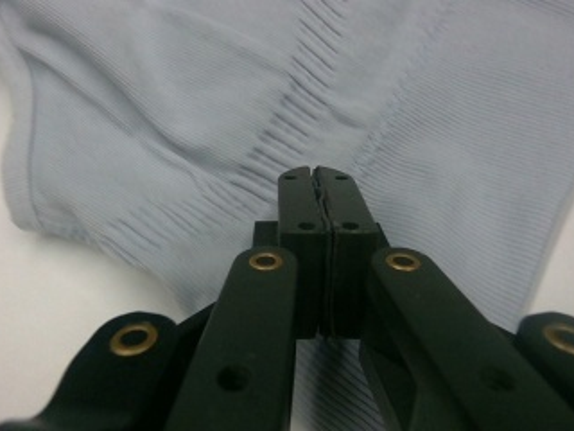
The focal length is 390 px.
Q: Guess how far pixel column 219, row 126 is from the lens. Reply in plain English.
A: The depth of pixel column 219, row 126 is 11.7 centimetres.
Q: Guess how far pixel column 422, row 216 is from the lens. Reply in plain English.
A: The depth of pixel column 422, row 216 is 10.4 centimetres.
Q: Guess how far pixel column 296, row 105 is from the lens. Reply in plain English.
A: The depth of pixel column 296, row 105 is 11.7 centimetres.
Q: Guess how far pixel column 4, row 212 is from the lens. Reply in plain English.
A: The depth of pixel column 4, row 212 is 14.0 centimetres.
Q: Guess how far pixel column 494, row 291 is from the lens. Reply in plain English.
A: The depth of pixel column 494, row 291 is 9.5 centimetres.
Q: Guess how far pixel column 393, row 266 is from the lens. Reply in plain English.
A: The depth of pixel column 393, row 266 is 7.4 centimetres.
